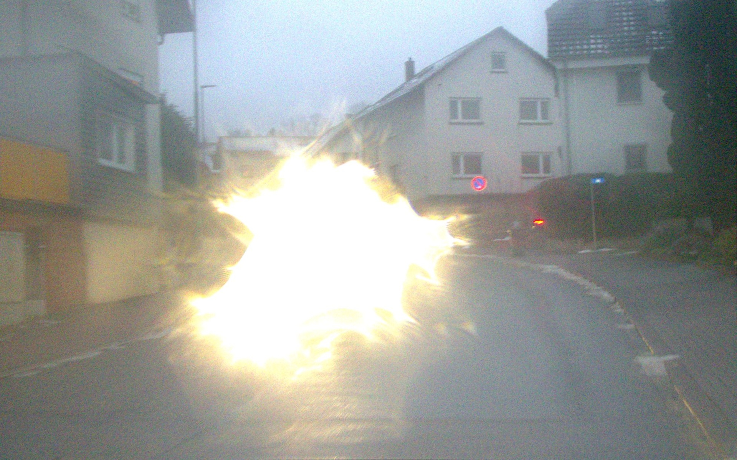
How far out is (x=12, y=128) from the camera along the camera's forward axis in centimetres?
2341

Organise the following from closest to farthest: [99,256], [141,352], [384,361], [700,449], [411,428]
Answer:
[700,449]
[411,428]
[384,361]
[141,352]
[99,256]

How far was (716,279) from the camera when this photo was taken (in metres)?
22.5

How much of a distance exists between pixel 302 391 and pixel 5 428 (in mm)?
2725

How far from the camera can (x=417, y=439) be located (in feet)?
29.1

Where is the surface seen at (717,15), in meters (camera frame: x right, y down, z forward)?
(6.83, -4.05, 25.56)

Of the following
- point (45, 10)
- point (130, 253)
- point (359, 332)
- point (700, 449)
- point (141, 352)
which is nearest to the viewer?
point (700, 449)

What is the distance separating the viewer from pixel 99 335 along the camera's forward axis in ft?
56.7

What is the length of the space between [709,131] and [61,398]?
60.3 feet

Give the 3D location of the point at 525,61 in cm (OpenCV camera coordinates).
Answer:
(872, -892, 7192)

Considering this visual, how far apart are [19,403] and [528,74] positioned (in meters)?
62.6

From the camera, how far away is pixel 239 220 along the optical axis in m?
39.7

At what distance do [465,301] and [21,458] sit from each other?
46.1 meters

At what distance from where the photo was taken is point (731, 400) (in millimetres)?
9950

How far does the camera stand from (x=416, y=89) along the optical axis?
7084cm

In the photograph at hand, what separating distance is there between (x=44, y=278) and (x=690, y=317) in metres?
9.42

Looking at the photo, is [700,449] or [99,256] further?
[99,256]

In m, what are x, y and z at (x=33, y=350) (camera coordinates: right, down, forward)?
(-3.96, 1.49, 15.65)

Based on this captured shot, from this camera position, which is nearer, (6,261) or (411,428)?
(411,428)

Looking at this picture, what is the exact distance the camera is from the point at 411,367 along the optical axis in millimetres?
13321

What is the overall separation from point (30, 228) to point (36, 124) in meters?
3.80

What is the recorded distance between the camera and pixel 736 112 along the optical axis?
1000 inches
